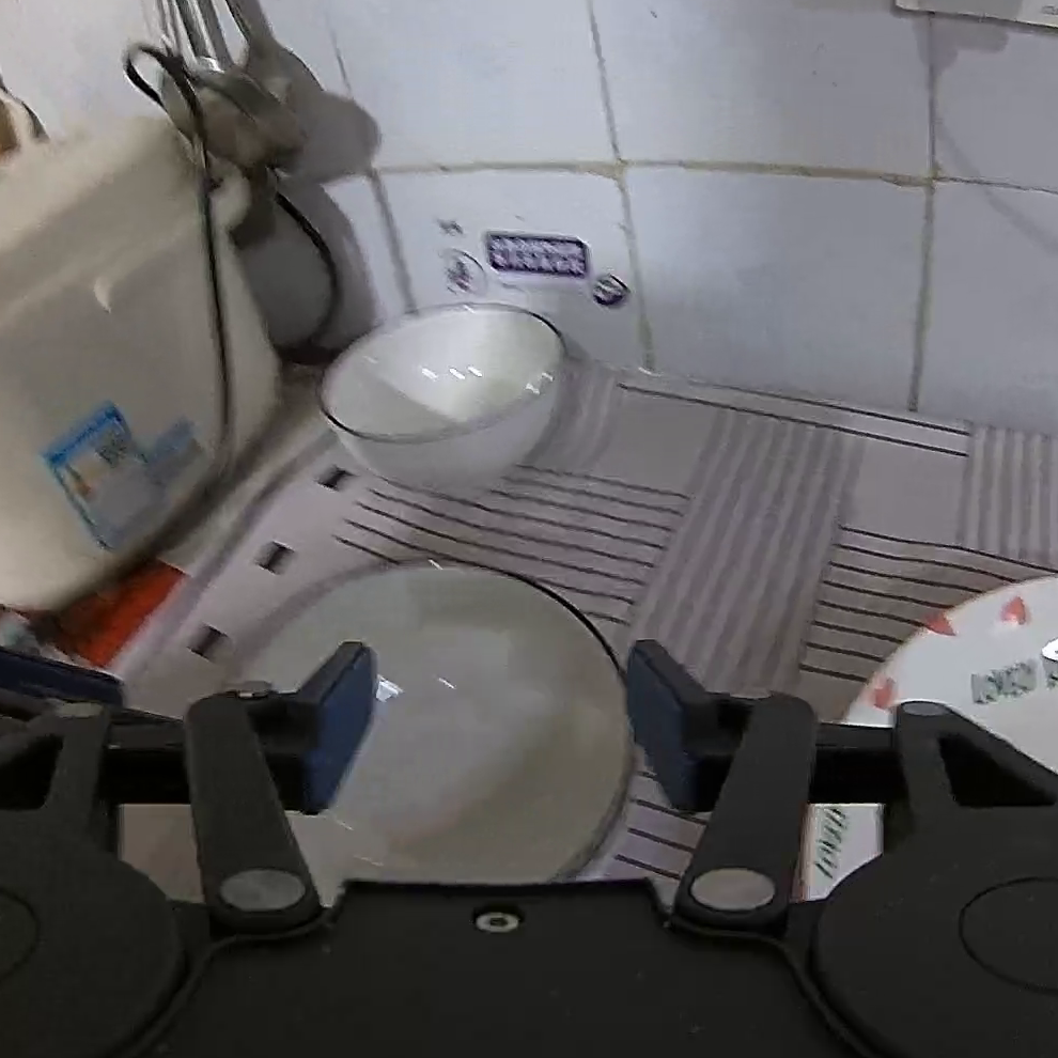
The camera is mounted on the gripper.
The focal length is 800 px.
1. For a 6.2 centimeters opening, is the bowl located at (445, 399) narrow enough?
No.
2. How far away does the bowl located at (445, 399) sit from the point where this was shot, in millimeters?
The distance from the camera to the bowl located at (445, 399) is 434 millimeters.
